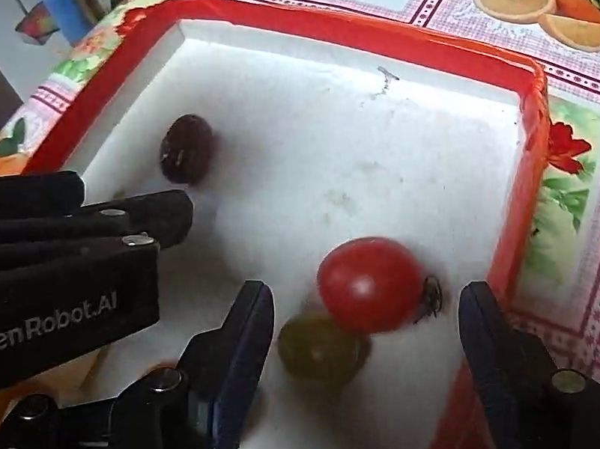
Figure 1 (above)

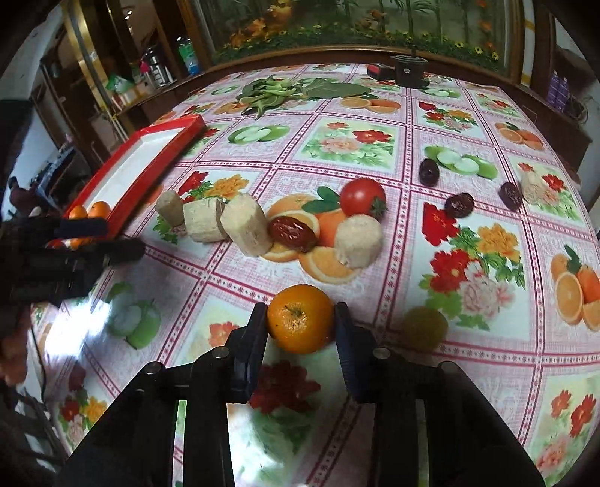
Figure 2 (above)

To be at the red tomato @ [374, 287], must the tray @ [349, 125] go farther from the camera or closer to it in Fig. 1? Closer.
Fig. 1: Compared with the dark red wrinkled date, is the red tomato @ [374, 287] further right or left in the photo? Right.
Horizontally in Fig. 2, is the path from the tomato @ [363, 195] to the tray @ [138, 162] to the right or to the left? Left.
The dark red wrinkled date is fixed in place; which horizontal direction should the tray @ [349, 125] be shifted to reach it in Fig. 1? Left.
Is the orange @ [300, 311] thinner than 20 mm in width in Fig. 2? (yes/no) No.
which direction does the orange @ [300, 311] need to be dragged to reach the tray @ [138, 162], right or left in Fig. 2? Left.
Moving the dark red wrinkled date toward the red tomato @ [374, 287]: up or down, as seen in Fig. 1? Down.
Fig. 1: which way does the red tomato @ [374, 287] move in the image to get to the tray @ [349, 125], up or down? Up.
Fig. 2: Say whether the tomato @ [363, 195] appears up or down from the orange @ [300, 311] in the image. Up.
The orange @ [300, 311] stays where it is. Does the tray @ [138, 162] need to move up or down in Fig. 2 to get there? Down.
